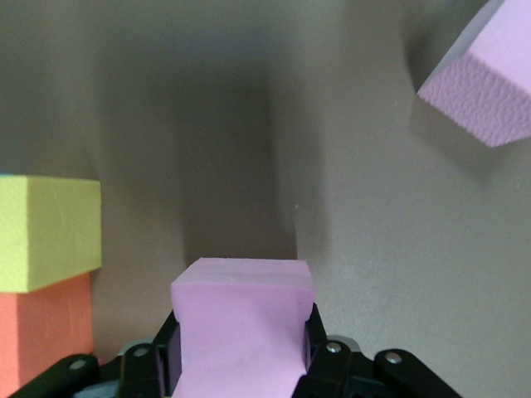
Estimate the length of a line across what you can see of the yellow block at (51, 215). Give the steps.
Actual size ~ 6.0 cm
Endpoints: (51, 177), (51, 284)
Size in pixels = 284 - 177 = 107 px
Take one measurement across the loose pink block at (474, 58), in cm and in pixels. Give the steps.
Actual size ~ 7.1 cm
Endpoints: (474, 16), (474, 136)
Size in pixels = 136 - 16 = 120 px
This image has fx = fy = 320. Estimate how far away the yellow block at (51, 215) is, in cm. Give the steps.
Depth = focal length * actual size / size in pixels = 320 * 6.0 / 107 = 17.9 cm
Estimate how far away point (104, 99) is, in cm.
22.5
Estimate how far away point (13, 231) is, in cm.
16.2
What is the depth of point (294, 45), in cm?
21.4
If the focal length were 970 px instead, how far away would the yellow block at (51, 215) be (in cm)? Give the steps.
Depth = focal length * actual size / size in pixels = 970 * 6.0 / 107 = 54.4 cm
